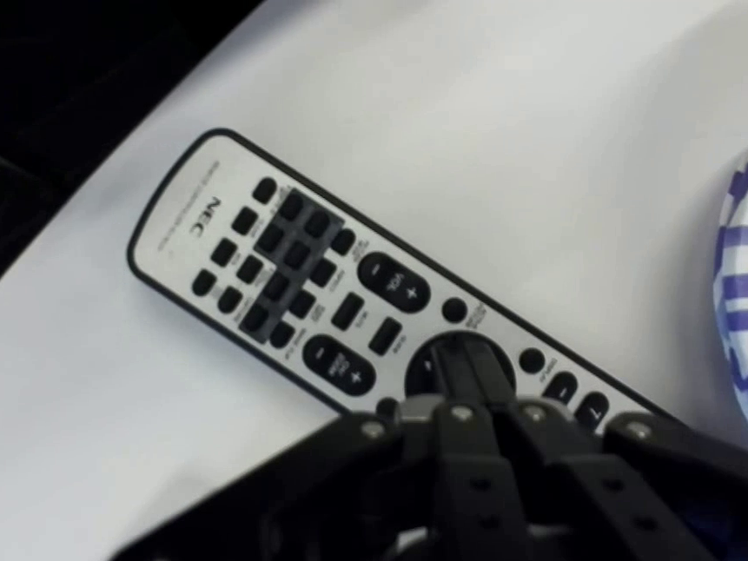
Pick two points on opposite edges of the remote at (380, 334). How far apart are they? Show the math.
Physical span: about 5.2 cm
Edge pixels: (333, 406), (429, 260)
Apparent span = sqrt((429 - 333)^2 + (406 - 260)^2) = 175 px
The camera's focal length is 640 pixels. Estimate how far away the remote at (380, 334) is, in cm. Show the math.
Distance = focal length * physical span / apparent span = 640 * 5.2 / 175 = 19.0 cm
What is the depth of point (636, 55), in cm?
19.6
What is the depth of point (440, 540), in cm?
8.8
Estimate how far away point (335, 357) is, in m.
0.187
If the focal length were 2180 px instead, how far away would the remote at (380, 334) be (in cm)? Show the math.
Distance = focal length * physical span / apparent span = 2180 * 5.2 / 175 = 64.8 cm
